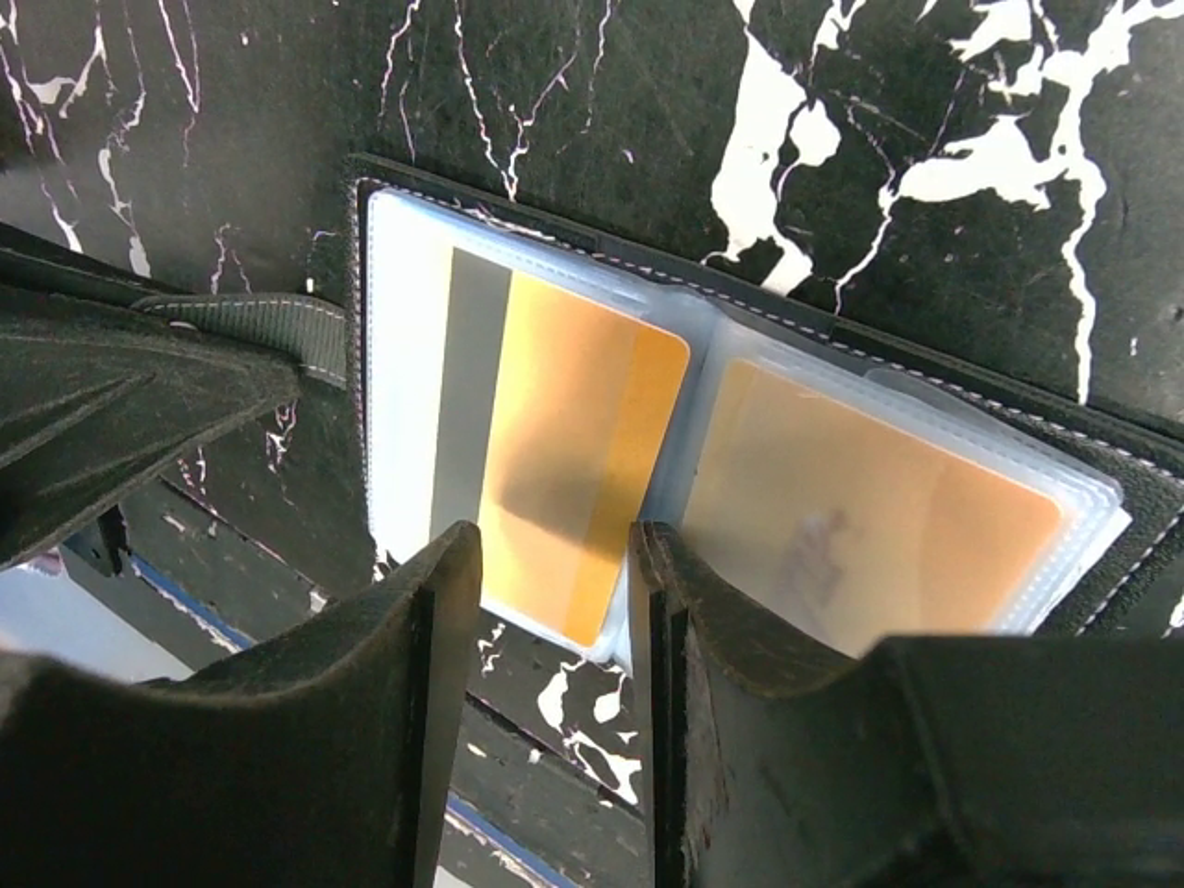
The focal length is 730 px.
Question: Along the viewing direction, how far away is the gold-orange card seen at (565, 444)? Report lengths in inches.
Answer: roughly 5.7 in

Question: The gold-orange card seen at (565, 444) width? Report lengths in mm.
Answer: roughly 35 mm

